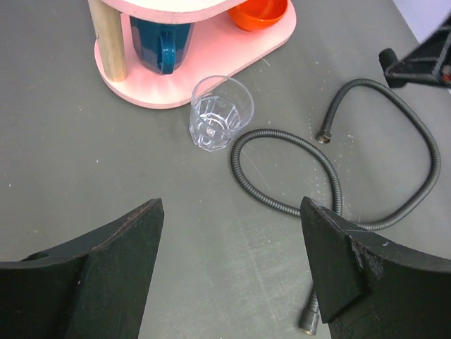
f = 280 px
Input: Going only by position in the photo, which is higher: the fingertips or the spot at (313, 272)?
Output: the fingertips
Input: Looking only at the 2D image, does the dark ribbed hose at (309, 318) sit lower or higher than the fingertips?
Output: lower
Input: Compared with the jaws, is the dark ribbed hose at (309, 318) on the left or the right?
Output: right
